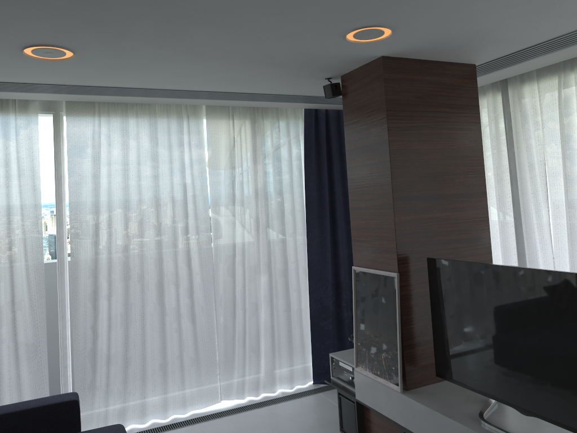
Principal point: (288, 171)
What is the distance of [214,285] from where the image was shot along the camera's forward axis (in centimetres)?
447

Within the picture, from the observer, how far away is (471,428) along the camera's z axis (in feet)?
8.09

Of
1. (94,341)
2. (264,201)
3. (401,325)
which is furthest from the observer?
(264,201)

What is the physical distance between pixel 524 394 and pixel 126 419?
9.56 ft

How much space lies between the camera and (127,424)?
386 centimetres

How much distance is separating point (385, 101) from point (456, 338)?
1.45m

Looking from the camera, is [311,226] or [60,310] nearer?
[60,310]

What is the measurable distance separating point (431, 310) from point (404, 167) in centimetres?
88

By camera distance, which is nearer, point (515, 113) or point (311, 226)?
point (515, 113)

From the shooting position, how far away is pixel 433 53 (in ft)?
10.3

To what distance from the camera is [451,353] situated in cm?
285

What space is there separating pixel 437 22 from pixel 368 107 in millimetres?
815

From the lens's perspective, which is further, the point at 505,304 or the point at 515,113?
the point at 515,113

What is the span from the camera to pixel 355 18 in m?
2.45

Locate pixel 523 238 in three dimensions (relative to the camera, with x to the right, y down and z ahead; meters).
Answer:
(1.89, 0.54, 4.00)

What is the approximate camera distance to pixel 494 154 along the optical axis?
4.16 metres

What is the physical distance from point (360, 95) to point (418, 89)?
38cm

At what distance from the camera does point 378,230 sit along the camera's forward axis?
10.5 feet

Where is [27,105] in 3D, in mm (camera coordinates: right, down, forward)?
(-1983, -509, 3787)

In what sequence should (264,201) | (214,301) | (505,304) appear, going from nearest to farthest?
1. (505,304)
2. (214,301)
3. (264,201)

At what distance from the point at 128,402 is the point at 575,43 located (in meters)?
4.05

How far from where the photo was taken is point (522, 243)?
13.1 ft

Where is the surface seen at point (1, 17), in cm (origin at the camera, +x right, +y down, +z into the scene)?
(-126, -68, 218)
